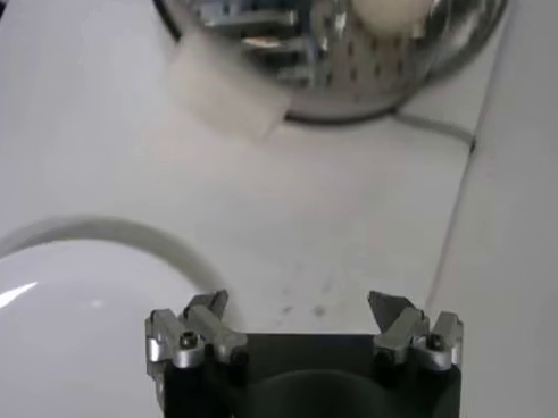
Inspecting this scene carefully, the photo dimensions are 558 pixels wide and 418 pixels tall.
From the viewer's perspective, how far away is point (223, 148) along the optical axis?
1.486ft

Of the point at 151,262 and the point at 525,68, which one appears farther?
the point at 525,68

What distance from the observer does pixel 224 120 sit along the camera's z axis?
0.261 m

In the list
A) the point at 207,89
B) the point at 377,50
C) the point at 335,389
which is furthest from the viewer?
the point at 377,50

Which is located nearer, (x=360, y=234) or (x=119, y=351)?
(x=119, y=351)

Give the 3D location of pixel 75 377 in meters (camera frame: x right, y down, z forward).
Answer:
(-0.223, 0.184, 0.404)

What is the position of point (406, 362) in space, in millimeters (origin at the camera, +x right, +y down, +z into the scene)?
(52, 63, 151)

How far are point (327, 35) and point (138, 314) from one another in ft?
1.151

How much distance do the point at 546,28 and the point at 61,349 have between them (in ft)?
2.367

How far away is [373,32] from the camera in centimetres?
33.4

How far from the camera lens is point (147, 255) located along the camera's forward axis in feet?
1.331

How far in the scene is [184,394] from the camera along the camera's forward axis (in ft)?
0.424

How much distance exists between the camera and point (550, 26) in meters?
0.492

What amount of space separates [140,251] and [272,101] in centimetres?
23.9

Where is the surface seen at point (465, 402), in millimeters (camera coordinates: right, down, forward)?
(204, 212, 401)

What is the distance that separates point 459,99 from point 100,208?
0.500 metres

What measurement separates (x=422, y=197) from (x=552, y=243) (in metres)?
0.171

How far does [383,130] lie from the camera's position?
504 mm

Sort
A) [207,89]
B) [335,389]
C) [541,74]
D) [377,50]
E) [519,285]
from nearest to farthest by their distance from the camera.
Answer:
[335,389] < [207,89] < [377,50] < [519,285] < [541,74]

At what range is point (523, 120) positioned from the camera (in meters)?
0.472

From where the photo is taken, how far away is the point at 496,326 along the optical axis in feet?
1.313

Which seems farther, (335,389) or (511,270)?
(511,270)

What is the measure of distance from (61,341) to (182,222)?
0.181 m
